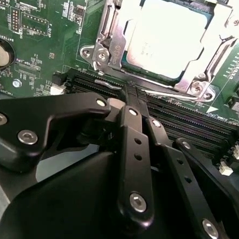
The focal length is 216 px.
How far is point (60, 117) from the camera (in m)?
0.09
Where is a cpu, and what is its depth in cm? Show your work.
Location: (173, 34)
Edge pixels: (156, 73), (179, 5)
Span in pixels = √((179 - 156)² + (73 - 5)²) = 72 px
Real span ≈ 4.3 cm
Depth = focal length × real span / span in pixels = 216 × 4.3 / 72 = 12.9 cm
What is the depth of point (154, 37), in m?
0.13
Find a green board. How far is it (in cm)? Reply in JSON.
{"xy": [24, 15], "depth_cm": 14.8}
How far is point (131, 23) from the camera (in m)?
0.13
